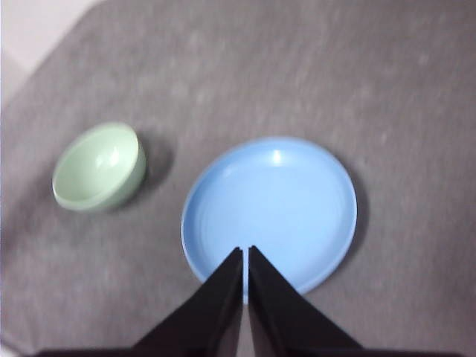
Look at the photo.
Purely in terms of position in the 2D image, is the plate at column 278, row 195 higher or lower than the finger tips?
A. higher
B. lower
A
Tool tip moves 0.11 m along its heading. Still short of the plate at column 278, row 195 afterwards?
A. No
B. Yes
B
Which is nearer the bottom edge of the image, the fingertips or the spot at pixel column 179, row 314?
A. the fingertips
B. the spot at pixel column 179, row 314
B
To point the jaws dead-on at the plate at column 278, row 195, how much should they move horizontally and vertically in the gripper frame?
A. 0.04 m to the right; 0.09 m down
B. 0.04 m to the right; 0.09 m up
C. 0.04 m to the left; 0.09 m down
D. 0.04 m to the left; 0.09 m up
A
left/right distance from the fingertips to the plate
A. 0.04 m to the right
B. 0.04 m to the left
A
